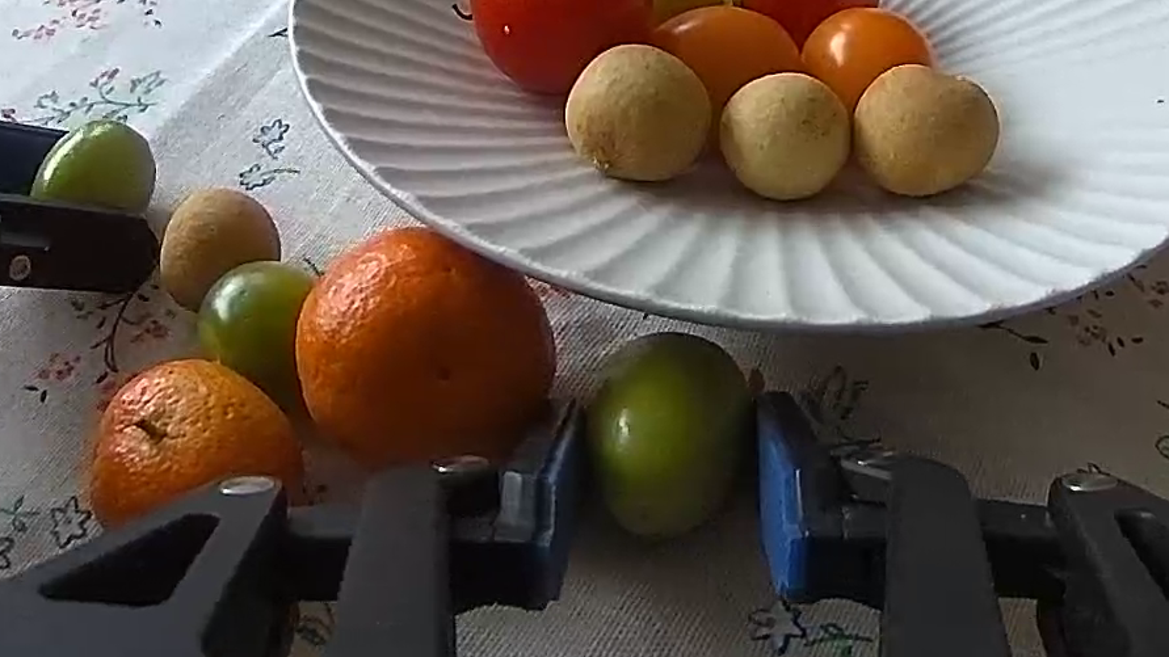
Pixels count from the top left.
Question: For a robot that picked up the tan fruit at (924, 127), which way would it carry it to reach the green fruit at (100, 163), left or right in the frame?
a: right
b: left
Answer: b

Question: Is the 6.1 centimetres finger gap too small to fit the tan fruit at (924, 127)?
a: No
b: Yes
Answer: a

